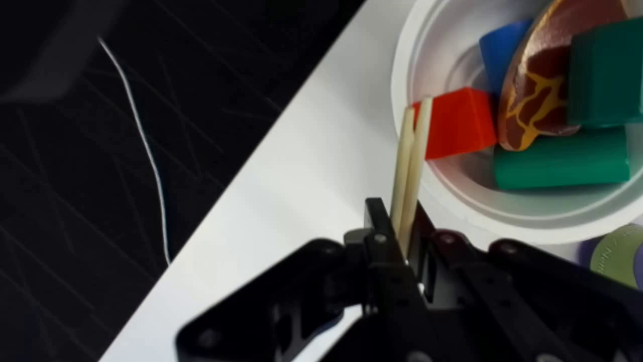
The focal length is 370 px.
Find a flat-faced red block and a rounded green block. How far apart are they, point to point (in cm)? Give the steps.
Flat-faced red block: pixel (459, 123), depth ≈ 17.9 cm
Rounded green block: pixel (562, 160), depth ≈ 19.7 cm
Gap across the image ≈ 6.4 cm
Depth gap = 19.7 − 17.9 = 1.8 cm
Distance = √(gap across the image² + depth gap²) = √(6.4² + 1.8²) = 6.6 cm
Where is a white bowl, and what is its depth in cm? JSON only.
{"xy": [532, 232], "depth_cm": 19.3}
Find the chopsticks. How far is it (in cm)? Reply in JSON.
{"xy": [416, 161], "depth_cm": 14.8}
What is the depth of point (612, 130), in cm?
18.5
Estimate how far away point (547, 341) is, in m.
0.07
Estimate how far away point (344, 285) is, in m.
0.12
